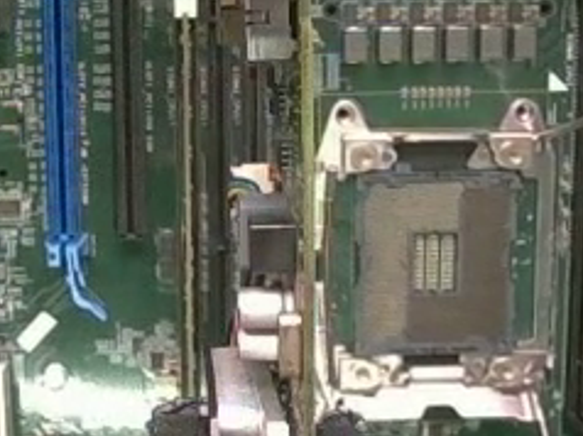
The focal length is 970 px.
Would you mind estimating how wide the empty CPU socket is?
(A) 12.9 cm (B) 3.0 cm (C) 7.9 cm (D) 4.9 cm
(D) 4.9 cm
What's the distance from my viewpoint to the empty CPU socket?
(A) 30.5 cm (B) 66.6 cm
(A) 30.5 cm
